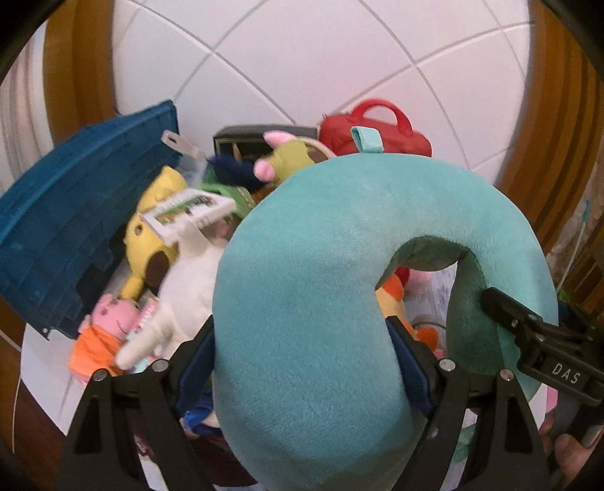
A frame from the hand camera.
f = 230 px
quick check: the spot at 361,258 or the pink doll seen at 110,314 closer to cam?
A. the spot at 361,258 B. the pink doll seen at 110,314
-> A. the spot at 361,258
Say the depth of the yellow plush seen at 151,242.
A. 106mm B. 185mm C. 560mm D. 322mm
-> D. 322mm
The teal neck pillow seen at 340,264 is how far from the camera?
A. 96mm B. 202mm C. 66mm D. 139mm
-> A. 96mm
